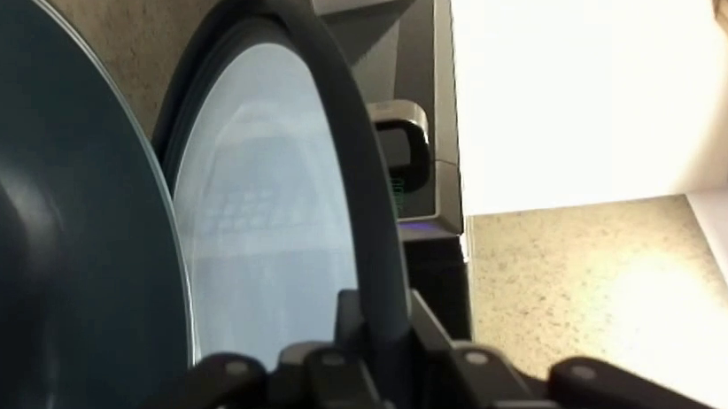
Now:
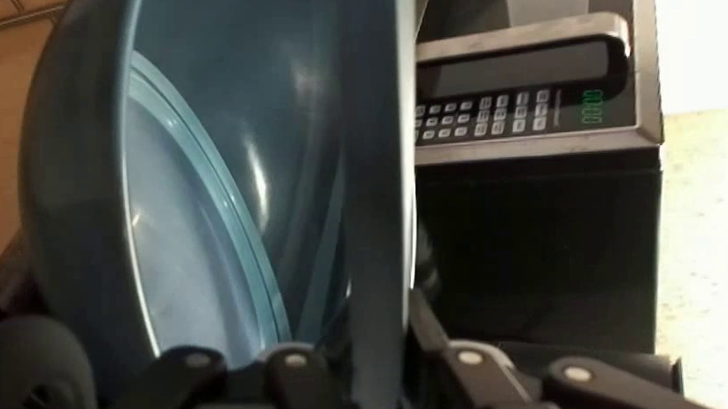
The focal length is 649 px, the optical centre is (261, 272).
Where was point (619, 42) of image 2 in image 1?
[418, 129]
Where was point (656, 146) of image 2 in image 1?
[456, 236]
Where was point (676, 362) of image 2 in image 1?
out of view
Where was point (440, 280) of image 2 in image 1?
hidden
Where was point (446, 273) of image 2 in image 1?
hidden
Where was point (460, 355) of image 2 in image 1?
on the gripper
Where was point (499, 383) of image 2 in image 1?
on the gripper
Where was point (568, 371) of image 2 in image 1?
on the gripper
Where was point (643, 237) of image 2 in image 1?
[457, 336]
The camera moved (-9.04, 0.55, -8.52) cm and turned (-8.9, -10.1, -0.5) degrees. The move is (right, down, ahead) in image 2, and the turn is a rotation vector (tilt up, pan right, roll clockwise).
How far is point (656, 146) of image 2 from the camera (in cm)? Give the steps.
In image 1: (456, 236)
Lens distortion: small
Without the rotation = (456, 236) rotated by (8.9, 10.1, 0.5) degrees = (596, 129)
Shift in x = 596 - 656 = -60 px
Pixels from centre = 596 - 261 = 335 px
Depth = (focal length × move right - pixels from centre × move ahead) / shift = (649 × (-9.04) - 335 × (-8.52)) / (-60) = (-5866.96 - (-2854.2)) / (-60) = -3012.76 / (-60) = 50.2 cm
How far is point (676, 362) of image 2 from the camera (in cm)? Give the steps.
In image 1: out of view, so can't triangulate
Depth ≈ 51.3 cm
